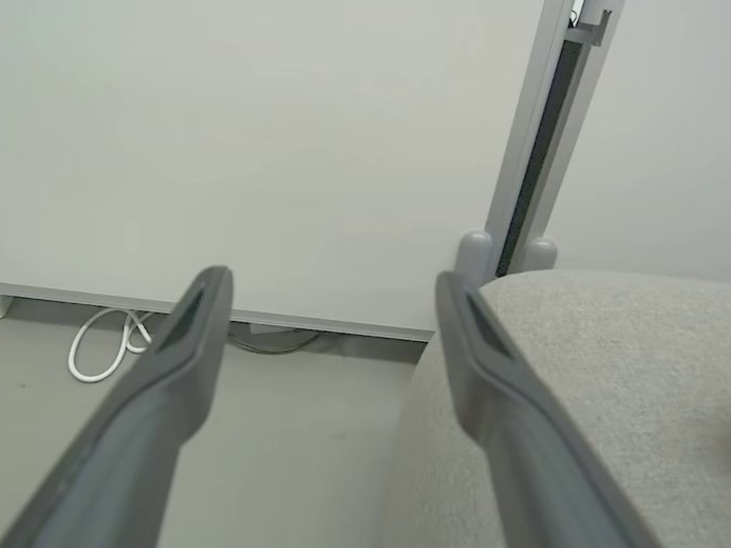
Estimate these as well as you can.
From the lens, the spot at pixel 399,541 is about 33cm away.
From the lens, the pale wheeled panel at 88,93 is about 55cm away.
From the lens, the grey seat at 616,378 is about 27cm away.
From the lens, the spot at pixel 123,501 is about 6cm away.
